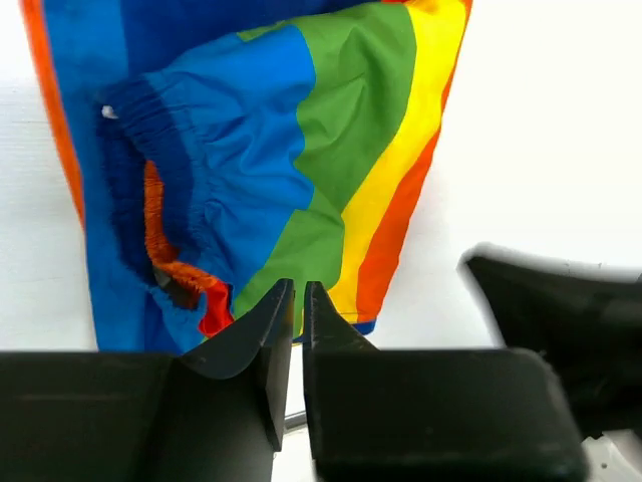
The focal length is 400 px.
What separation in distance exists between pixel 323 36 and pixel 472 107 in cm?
19.6

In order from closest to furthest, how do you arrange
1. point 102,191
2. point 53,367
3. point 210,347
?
point 53,367, point 210,347, point 102,191

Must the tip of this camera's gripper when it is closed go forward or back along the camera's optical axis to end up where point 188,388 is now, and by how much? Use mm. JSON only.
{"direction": "back", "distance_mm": 106}

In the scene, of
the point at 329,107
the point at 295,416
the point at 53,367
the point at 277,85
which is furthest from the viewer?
the point at 295,416

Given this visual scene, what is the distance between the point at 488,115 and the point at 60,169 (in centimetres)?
32.6

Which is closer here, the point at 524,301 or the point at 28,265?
the point at 524,301

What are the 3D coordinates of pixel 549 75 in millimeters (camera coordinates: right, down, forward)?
(208, -149, 344)

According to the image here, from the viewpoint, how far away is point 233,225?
0.239m

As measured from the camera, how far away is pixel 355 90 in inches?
8.12

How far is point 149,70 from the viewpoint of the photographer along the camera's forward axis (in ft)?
0.687

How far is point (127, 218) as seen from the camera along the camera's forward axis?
0.238m

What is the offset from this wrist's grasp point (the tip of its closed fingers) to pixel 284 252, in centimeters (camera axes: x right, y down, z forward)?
(-1.4, -1.2, 11.5)

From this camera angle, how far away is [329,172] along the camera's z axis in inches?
9.33

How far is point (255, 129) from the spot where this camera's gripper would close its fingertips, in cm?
8.8

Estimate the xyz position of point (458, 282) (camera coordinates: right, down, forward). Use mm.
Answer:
(165, 43, 445)

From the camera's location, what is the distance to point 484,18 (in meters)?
0.290

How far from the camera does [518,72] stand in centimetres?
32.8

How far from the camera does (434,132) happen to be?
280mm

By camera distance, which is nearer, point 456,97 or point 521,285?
point 521,285

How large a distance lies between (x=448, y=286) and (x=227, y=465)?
1.347 feet

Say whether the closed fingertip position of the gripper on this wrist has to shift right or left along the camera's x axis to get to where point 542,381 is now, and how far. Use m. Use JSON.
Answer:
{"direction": "right", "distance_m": 0.025}

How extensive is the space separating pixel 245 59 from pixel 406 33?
0.088 meters

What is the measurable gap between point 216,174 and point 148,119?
4.2 centimetres

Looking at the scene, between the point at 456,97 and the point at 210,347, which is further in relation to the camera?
the point at 456,97

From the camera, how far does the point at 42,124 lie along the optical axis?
21.2cm

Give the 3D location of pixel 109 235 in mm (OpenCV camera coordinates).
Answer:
(-129, -6, 248)

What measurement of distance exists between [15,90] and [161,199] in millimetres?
88
